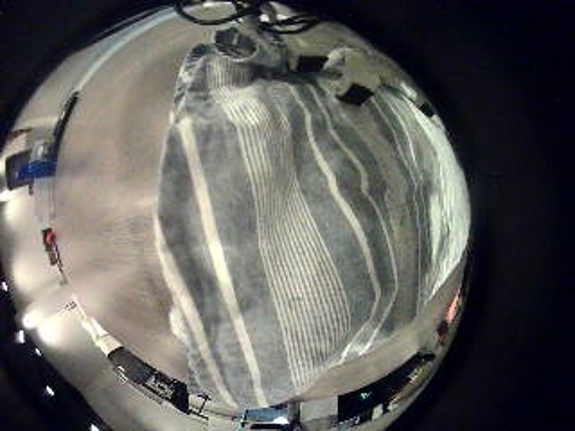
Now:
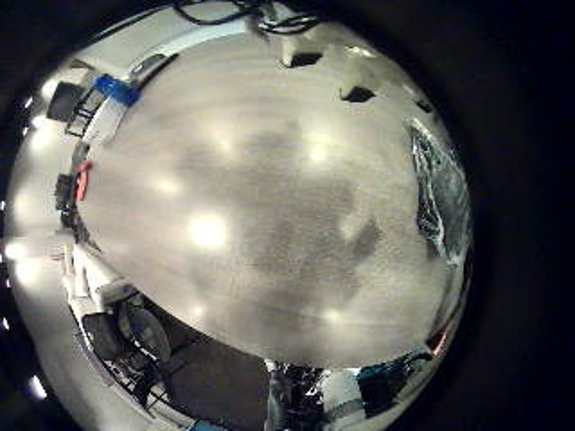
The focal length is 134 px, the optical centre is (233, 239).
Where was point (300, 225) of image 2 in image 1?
[149, 316]
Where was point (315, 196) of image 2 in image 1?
[142, 287]
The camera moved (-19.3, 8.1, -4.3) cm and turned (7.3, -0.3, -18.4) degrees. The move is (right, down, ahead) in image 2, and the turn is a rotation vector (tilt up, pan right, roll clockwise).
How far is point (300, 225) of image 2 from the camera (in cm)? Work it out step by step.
Match in image 1: (149, 316)
Lens distortion: too large to triangulate
Depth ≈ 15.0 cm
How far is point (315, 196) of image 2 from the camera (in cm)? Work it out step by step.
Match in image 1: (142, 287)
Lens distortion: too large to triangulate
Depth ≈ 14.3 cm
